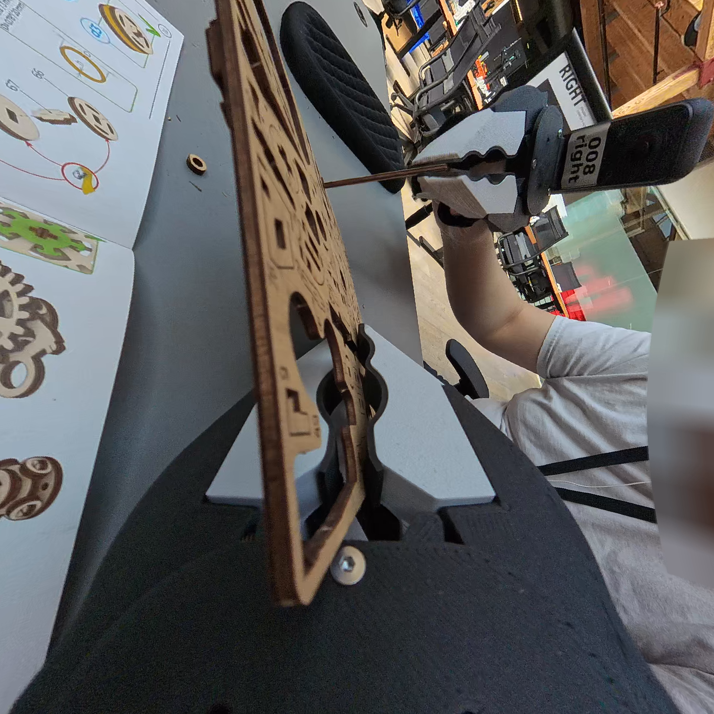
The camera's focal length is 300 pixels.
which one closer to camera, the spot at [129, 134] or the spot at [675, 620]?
spot at [129, 134]
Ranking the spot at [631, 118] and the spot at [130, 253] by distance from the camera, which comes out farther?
spot at [631, 118]
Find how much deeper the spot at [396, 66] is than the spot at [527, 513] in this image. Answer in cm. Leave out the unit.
349.2
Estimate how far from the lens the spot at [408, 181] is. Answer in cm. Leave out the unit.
280.3
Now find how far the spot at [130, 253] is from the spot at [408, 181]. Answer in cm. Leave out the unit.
318.0
